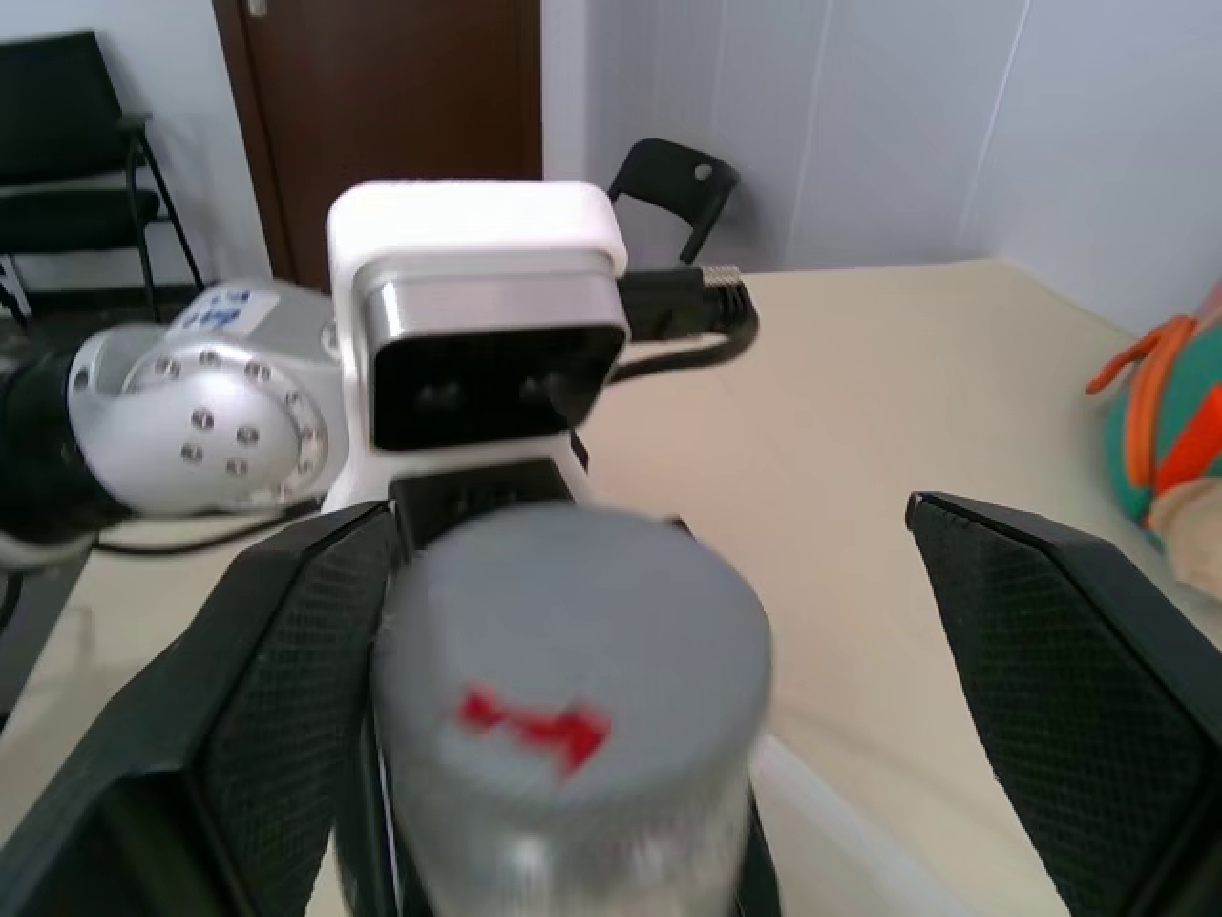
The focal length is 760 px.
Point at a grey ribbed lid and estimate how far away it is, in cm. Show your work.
Location: (554, 610)
Endpoints: (375, 658), (770, 658)
Span in pixels = 770 - 375 = 395 px
Actual span: about 4.6 cm
Distance from the camera = focal length * actual span / span in pixels = 760 * 4.6 / 395 = 8.9 cm
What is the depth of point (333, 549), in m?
0.078
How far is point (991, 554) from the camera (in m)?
0.083
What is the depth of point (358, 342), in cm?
11.7
